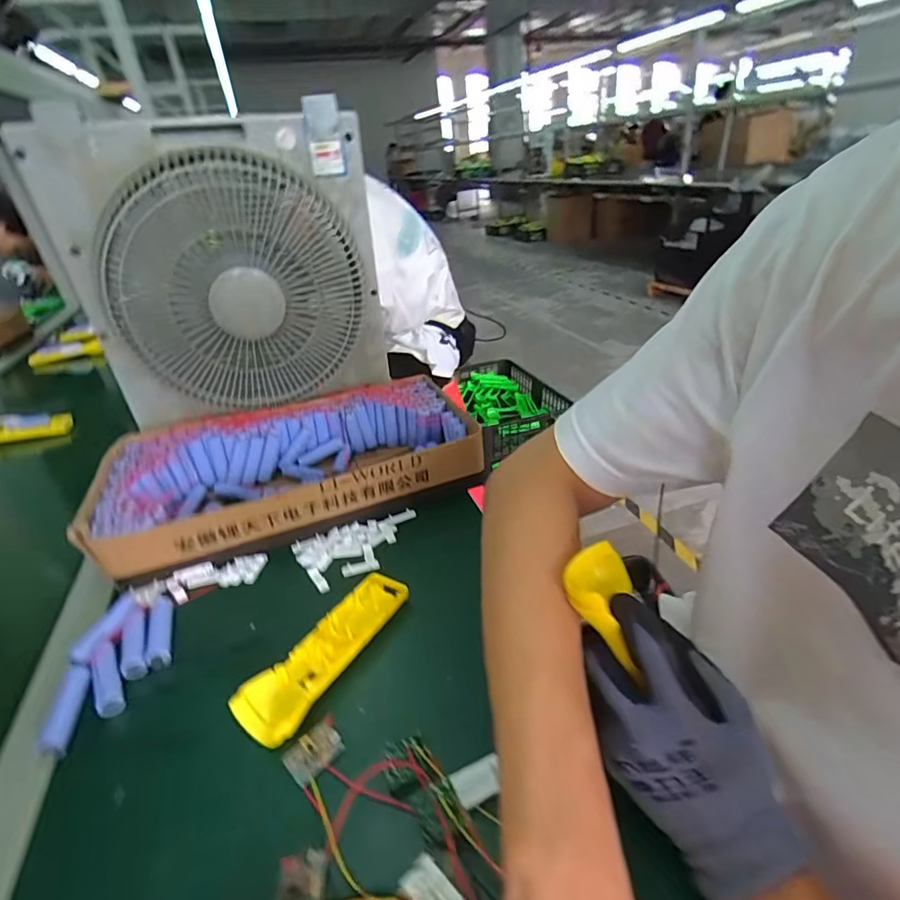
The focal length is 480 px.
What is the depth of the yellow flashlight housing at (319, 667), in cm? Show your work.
Edge pixels: (245, 732), (397, 580)
True size ≈ 18.3 cm
Apparent size = √((397 − 245)² + (732 − 580)²) = 215 px
Depth = focal length × true size ÷ apparent size = 480 × 18.3 ÷ 215 = 40.9 cm
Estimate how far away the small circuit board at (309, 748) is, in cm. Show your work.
Edge pixels: (289, 774), (337, 731)
True size ≈ 4.6 cm
Apparent size = √((337 − 289)² + (774 − 731)²) = 64 px
Depth = focal length × true size ÷ apparent size = 480 × 4.6 ÷ 64 = 34.5 cm
